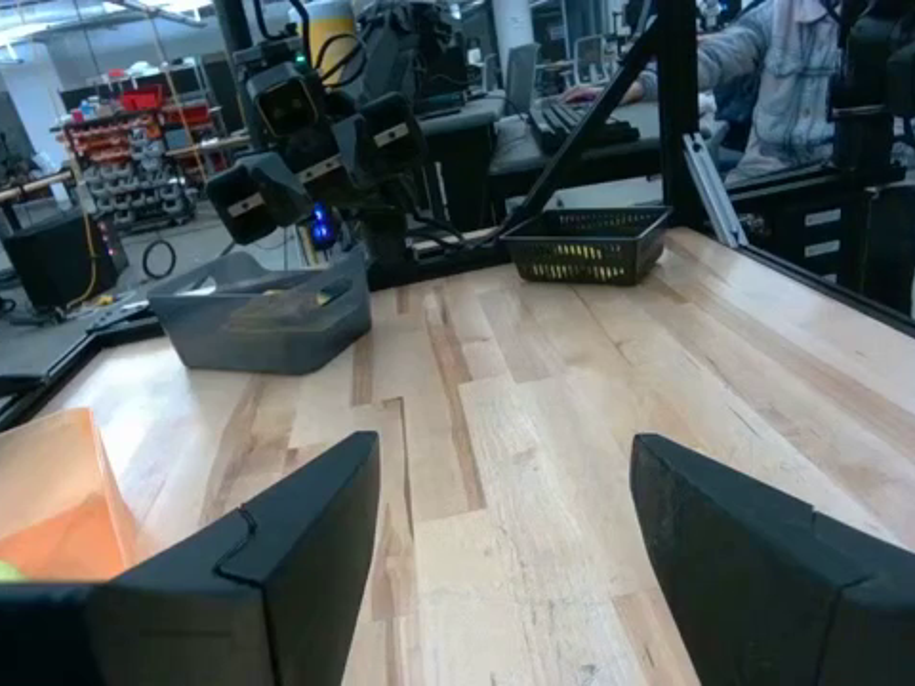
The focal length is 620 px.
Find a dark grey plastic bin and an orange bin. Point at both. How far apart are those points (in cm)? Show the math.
Dark grey plastic bin: pixel (277, 321), depth ≈ 58.0 cm
Orange bin: pixel (14, 502), depth ≈ 40.2 cm
Offset across the image ≈ 17.8 cm
Depth offset = 58.0 − 40.2 = 17.8 cm
Straight-line distance = √(offset across the image² + depth offset²) = √(17.8² + 17.8²) = 25.2 cm
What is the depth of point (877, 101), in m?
0.754
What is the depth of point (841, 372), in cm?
42.9
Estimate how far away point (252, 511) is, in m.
0.075
